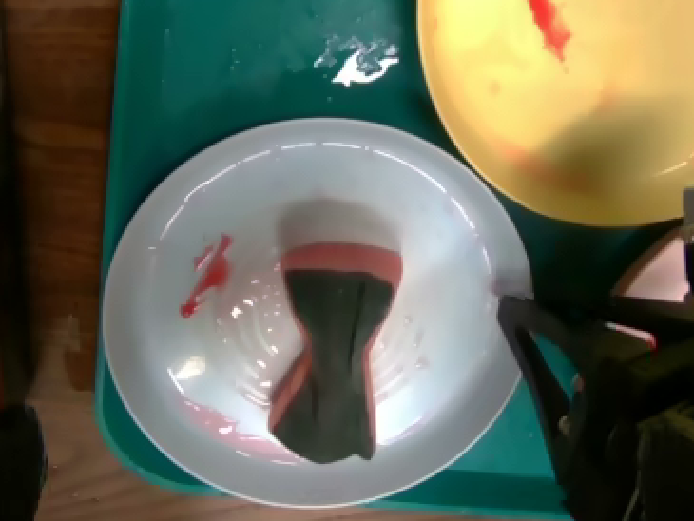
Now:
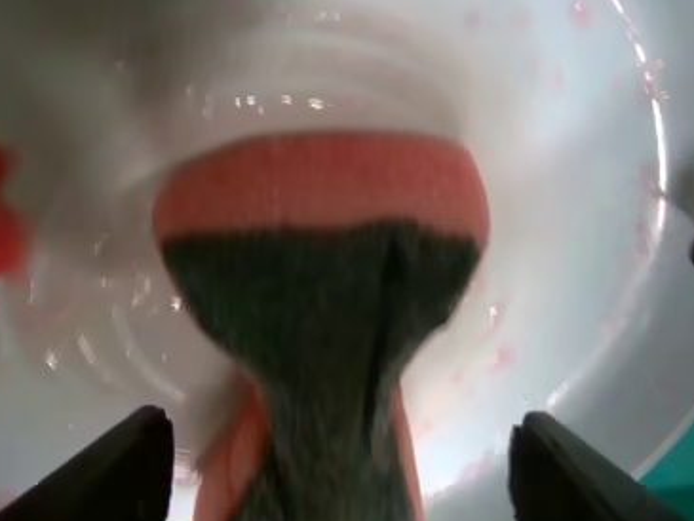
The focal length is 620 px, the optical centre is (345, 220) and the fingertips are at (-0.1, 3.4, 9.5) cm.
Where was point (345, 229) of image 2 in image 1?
[346, 273]
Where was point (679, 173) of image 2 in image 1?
[494, 280]
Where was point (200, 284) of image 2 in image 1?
[298, 286]
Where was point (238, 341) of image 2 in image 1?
[308, 306]
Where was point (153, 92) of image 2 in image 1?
[286, 223]
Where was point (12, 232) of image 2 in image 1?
[223, 269]
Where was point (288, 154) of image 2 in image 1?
[332, 251]
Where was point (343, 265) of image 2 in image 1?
[344, 287]
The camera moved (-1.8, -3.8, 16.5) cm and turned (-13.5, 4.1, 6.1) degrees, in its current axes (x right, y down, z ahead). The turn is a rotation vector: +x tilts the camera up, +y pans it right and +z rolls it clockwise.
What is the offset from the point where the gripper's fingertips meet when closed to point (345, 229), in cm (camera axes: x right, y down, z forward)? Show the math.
Match in image 1: (346, 273)
Lens distortion: small
Corrected for the turn = (346, 273) rotated by (13.5, -4.1, -6.1) degrees = (299, 128)
Disparity in y = 128 − 229 = -101 px
Pixels from centre = 128 − 220 = -92 px
Depth = (focal length × move down − pixels from centre × move ahead) ÷ disparity = (620 × (-3.8) − (-92) × 16.5) ÷ (-101) = (-2356 − (-1518)) ÷ (-101) = -838 ÷ (-101) = 8.3 cm
Right of the camera = (x − centre x) × depth ÷ focal length = (345 − 345) × 8.3 ÷ 620 = 0.0 cm
Down from the camera = (y − centre y) × depth ÷ focal length = (229 − 220) × 8.3 ÷ 620 = 0.1 cm
Offset = (right, down, depth) − fingertips = (0.0, 0.1, 8.3) − (-0.1, 3.4, 9.5) = (0.1, -3.3, -1.2) cm
Is that point where the fingertips would close? no
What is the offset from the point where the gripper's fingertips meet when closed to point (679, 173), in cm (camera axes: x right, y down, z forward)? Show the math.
Match in image 1: (494, 280)
Lens distortion: small
Corrected for the turn = (494, 280) rotated by (13.5, -4.1, -6.1) degrees = (446, 120)
Disparity in x = 446 − 679 = -233 px
Pixels from centre = 446 − 345 = 101 px
Depth = (focal length × move right − pixels from centre × move ahead) ÷ disparity = (620 × (-1.8) − 101 × 16.5) ÷ (-233) = (-1116 − 1666.5) ÷ (-233) = -2782.5 ÷ (-233) = 11.9 cm
Right of the camera = (x − centre x) × depth ÷ focal length = (679 − 345) × 11.9 ÷ 620 = 6.4 cm
Down from the camera = (y − centre y) × depth ÷ focal length = (173 − 220) × 11.9 ÷ 620 = -0.9 cm
Offset = (right, down, depth) − fingertips = (6.4, -0.9, 11.9) − (-0.1, 3.4, 9.5) = (6.5, -4.3, 2.4) cm
Is that point where the fingertips would close? no
